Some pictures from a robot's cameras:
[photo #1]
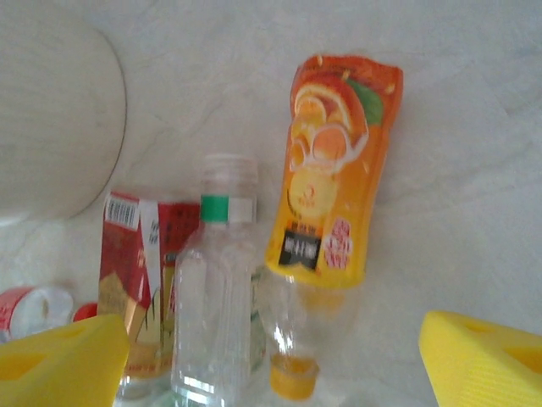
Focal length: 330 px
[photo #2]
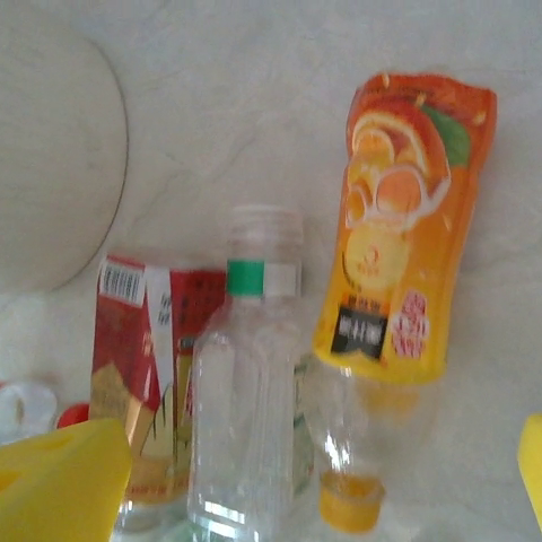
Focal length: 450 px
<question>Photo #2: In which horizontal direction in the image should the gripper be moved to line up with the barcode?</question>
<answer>Left</answer>
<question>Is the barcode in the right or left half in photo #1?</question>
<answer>Left</answer>
